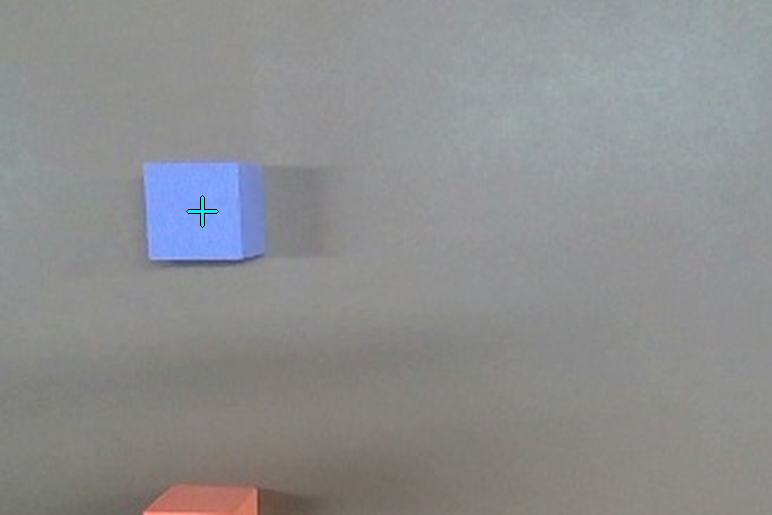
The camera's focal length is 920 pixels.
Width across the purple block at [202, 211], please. 7.9 cm
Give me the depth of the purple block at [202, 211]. 56.8 cm
